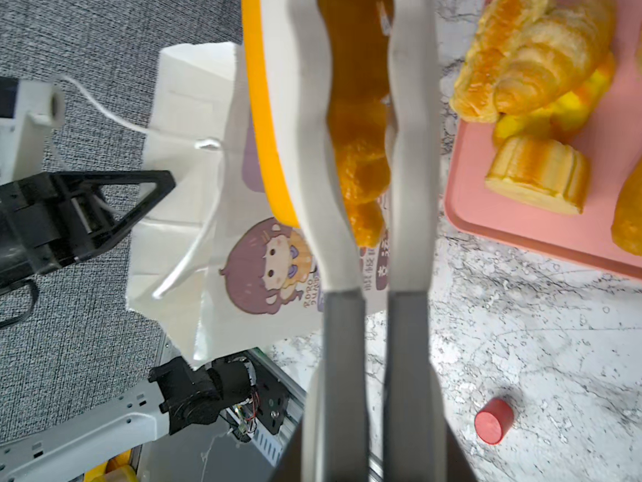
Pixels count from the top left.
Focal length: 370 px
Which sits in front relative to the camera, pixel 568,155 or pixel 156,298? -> pixel 568,155
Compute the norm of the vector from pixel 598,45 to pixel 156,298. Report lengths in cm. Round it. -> 42 centimeters
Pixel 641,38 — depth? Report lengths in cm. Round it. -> 27 centimeters
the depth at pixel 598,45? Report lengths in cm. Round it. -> 27 centimeters
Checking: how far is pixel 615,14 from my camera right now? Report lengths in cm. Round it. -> 28 centimeters
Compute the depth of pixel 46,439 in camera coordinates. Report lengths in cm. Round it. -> 52 centimeters
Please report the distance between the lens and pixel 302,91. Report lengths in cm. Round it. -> 7 centimeters
